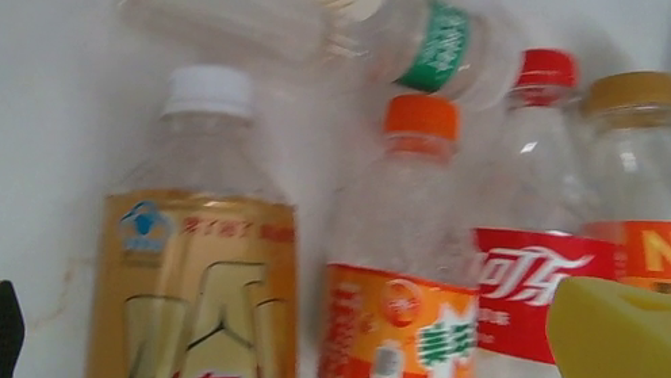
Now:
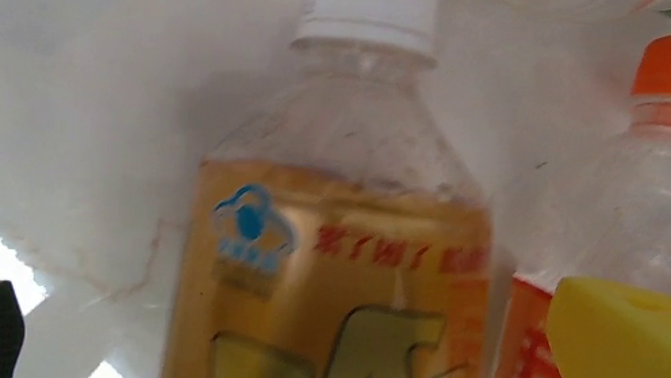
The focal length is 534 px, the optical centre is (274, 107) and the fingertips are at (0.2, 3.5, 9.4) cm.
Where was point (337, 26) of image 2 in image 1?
[189, 104]
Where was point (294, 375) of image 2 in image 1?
[177, 311]
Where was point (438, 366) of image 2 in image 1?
[265, 295]
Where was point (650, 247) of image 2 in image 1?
[410, 230]
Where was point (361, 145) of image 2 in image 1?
[210, 172]
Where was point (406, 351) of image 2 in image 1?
[244, 286]
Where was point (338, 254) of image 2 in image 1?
[199, 232]
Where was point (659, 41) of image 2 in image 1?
[393, 100]
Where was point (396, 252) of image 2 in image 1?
[233, 228]
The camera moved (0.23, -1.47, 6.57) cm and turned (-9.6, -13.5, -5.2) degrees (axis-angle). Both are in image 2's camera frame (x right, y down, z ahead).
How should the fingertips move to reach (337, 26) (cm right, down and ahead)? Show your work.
In image 1: (189, 104)
Lens distortion: small
Without the rotation = (189, 104) rotated by (9.6, 13.5, 5.2) degrees = (320, 12)
Disparity in x = 320 - 337 = -17 px
Pixels from centre = 320 - 274 = 46 px
Depth = (focal length × move right - pixels from centre × move ahead) / disparity = (534 × 0.23 - 46 × 6.57) / (-17) = (122.82 - 302.22) / (-17) = -179.4 / (-17) = 10.6 cm
Right of the camera = (x - centre x) × depth / focal length = (337 - 274) × 10.6 / 534 = 1.3 cm
Down from the camera = (y - centre y) × depth / focal length = (26 - 107) × 10.6 / 534 = -1.6 cm
Offset = (right, down, depth) - fingertips = (1.3, -1.6, 10.6) - (0.2, 3.5, 9.4) = (1.1, -5.1, 1.2) cm
Between the fingers? no
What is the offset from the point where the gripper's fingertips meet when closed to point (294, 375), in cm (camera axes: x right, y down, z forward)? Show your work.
In image 1: (177, 311)
Lens distortion: small
Without the rotation = (177, 311) rotated by (9.6, 13.5, 5.2) degrees = (293, 208)
Disparity in y = 208 - 375 = -167 px
Pixels from centre = 208 - 107 = 101 px
Depth = (focal length × move down - pixels from centre × move ahead) / disparity = (534 × (-1.47) - 101 × 6.57) / (-167) = (-784.98 - 663.57) / (-167) = -1448.55 / (-167) = 8.7 cm
Right of the camera = (x - centre x) × depth / focal length = (294 - 274) × 8.7 / 534 = 0.3 cm
Down from the camera = (y - centre y) × depth / focal length = (375 - 107) × 8.7 / 534 = 4.4 cm
Offset = (right, down, depth) - fingertips = (0.3, 4.4, 8.7) - (0.2, 3.5, 9.4) = (0.1, 0.9, -0.7) cm
Between the fingers? yes
